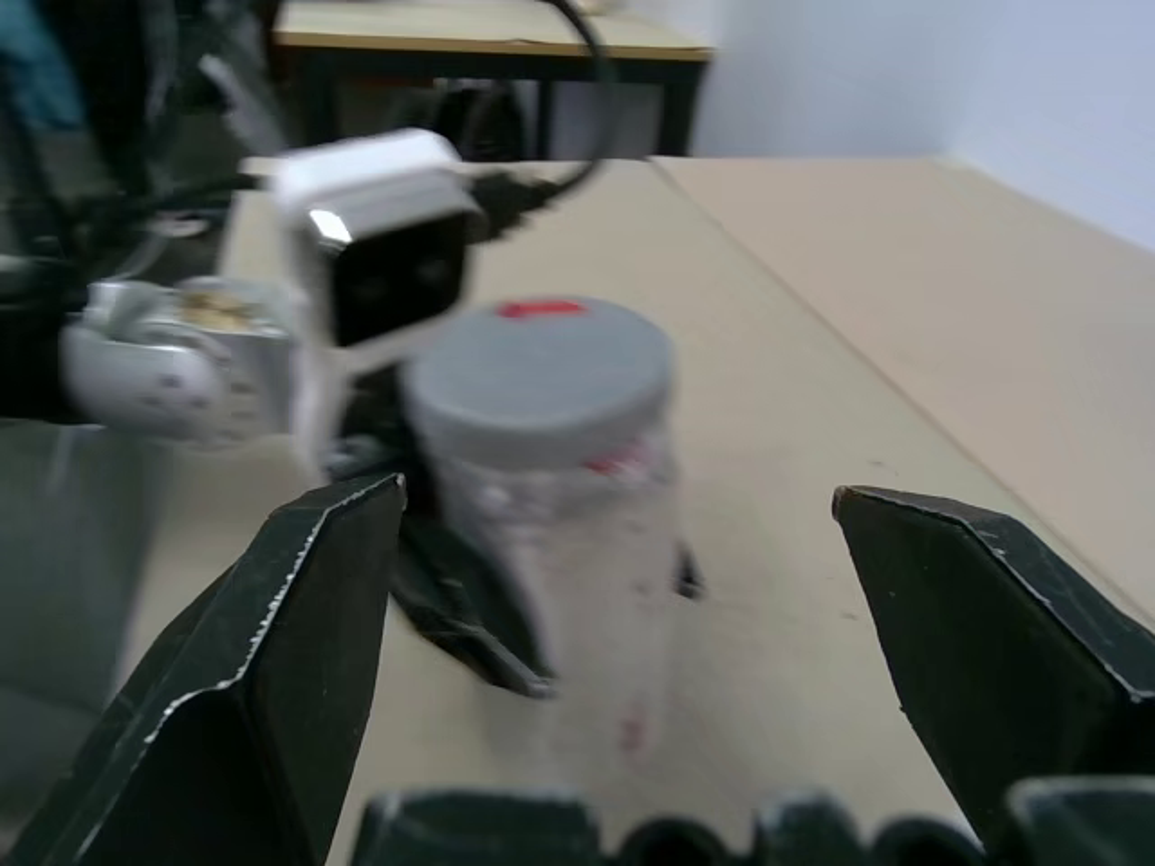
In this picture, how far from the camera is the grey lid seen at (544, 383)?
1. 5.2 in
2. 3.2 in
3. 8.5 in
1
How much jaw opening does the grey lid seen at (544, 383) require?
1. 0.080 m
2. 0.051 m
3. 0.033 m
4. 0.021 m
2
